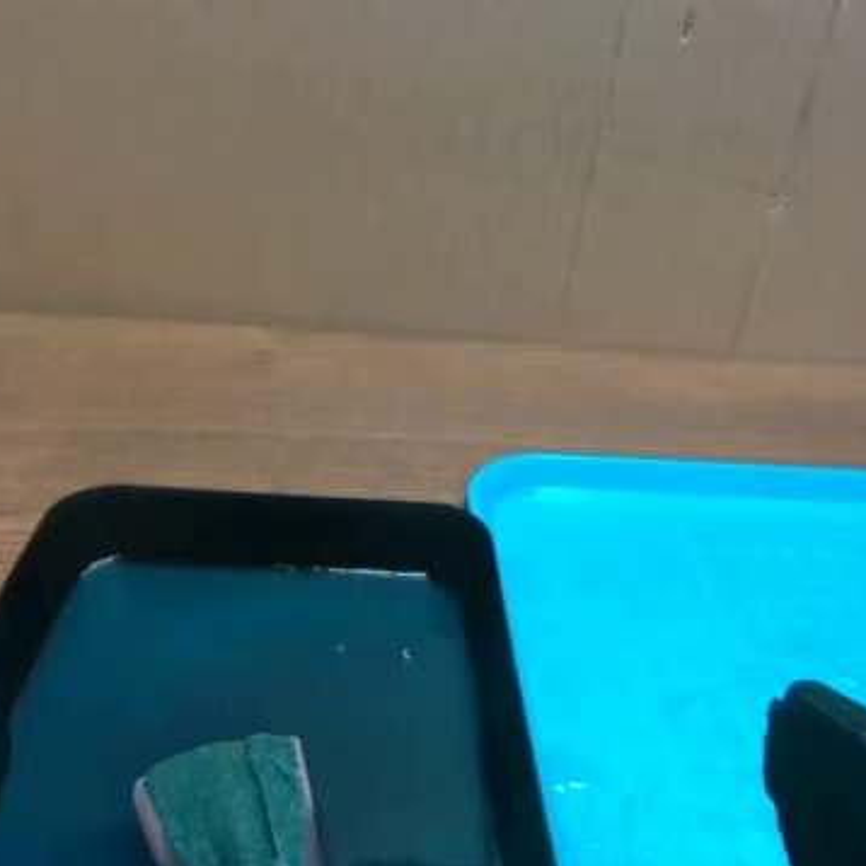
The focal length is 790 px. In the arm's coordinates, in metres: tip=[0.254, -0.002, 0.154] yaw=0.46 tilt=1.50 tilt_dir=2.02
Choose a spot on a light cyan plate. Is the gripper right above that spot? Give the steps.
Light cyan plate: at (712, 581)
Going straight down, the gripper lands: below the image
Gap right in the image ≈ 0.172 m
Gap up in the image ≈ 0.227 m
Image right, in the arm's axes = (cos(yaw), sin(yaw)) = (cos(0.46), sin(0.46)) = (0.896, 0.444)
Image up, in the arm's axes = (-sin(yaw), cos(yaw)) = (-0.444, 0.896)
Move = gap right · image right + gap up · image up = 0.172 · (0.896, 0.444) + 0.227 · (-0.444, 0.896) = (0.053, 0.280) m
Goal = tip + move = (0.254, -0.002) + (0.053, 0.280) = (0.307, 0.278) m
Length of the move = √(0.053² + 0.280²) = 0.285 m
Lined up (within 0.02 m)? 0.285 ≥ 0.02, so no
